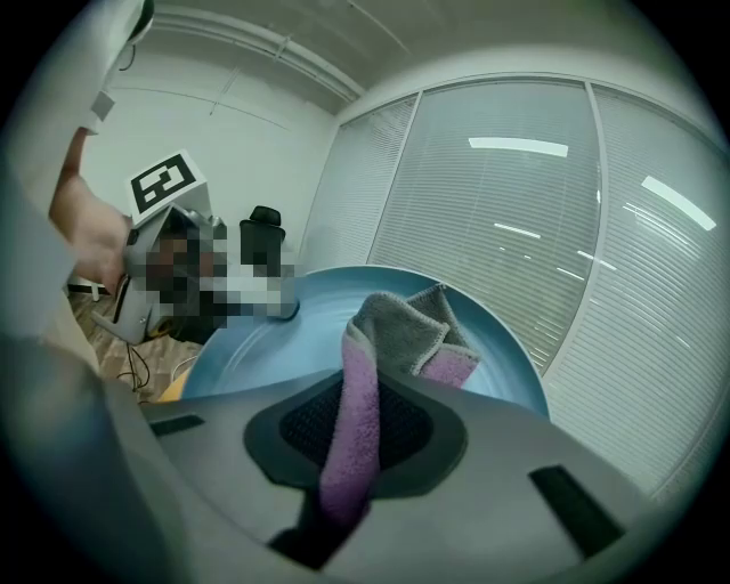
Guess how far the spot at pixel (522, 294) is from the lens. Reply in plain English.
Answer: Measured from the camera, the spot at pixel (522, 294) is 50.7 cm away.
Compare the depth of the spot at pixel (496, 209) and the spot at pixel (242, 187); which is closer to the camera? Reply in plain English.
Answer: Of the spot at pixel (496, 209) and the spot at pixel (242, 187), the shallower in depth is the spot at pixel (496, 209).
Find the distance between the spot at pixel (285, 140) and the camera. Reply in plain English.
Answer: The camera is separated from the spot at pixel (285, 140) by 139.4 cm.
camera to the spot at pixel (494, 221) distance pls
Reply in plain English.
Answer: Seen from the camera, the spot at pixel (494, 221) lies at a depth of 58.9 cm.
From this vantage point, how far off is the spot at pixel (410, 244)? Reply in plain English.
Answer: The spot at pixel (410, 244) appears at a camera distance of 89.5 cm.
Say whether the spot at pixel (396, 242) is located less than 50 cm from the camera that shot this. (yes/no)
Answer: no
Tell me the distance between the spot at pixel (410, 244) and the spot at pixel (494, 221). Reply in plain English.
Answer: The distance separating the spot at pixel (410, 244) and the spot at pixel (494, 221) is roughly 42.8 cm.
